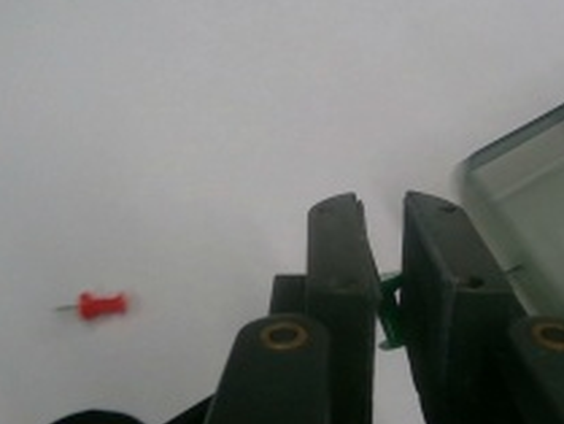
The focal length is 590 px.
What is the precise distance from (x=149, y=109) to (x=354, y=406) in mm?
167

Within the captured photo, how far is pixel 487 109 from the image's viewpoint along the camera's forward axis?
0.200 metres

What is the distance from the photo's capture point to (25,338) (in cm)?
19.1

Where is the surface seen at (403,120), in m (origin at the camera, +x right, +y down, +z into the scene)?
(0.043, -0.032, 0.203)

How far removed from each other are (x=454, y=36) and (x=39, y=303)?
0.172 metres

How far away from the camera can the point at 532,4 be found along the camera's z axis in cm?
21.4

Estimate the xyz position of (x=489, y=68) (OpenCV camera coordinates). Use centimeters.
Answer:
(7.5, -5.1, 20.6)

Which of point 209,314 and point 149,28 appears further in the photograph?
point 149,28

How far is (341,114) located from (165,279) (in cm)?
8.2

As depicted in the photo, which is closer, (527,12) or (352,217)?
(352,217)

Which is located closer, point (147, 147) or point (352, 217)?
point (352, 217)

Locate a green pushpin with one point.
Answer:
(389,306)

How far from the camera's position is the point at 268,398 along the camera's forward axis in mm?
60

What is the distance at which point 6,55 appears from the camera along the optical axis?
0.789ft

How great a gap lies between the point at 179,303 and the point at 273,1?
0.124 m

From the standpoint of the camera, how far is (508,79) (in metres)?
0.203

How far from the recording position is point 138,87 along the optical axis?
0.737 feet

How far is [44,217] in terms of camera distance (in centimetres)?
20.8

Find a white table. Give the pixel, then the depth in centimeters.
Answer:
[90, 58], 23.4 centimeters
